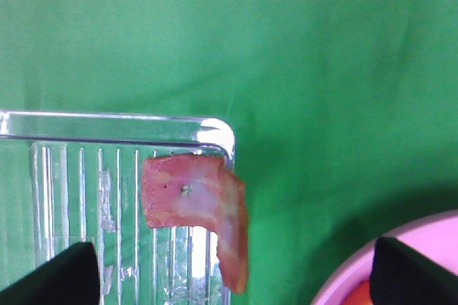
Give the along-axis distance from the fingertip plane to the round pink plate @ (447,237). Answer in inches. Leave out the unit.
2.7

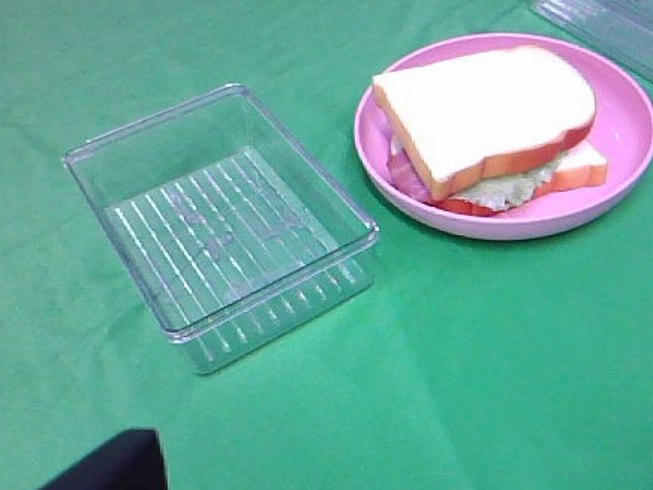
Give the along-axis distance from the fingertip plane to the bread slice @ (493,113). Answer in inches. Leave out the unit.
15.5

